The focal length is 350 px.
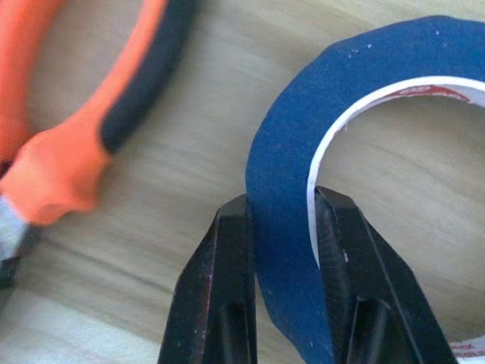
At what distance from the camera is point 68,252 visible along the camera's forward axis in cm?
10.6

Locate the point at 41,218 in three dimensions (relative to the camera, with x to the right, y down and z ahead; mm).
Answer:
(-54, 10, 94)

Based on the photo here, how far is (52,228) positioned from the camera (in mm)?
106

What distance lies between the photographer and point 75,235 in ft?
0.35

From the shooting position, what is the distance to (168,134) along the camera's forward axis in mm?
109

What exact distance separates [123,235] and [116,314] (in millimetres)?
24

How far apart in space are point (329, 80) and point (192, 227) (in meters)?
0.06

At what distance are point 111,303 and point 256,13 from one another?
0.10 meters

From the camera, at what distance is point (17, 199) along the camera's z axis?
0.295ft

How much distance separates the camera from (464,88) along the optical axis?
92mm

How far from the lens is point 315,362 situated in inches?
3.45

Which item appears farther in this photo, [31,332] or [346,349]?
[31,332]

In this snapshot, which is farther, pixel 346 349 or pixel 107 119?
pixel 107 119

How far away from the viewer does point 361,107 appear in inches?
3.63

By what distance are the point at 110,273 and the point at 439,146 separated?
110 millimetres

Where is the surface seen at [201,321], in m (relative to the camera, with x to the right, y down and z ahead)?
(-0.007, 0.024, 0.061)

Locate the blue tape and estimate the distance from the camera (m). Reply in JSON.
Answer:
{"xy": [400, 59], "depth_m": 0.091}
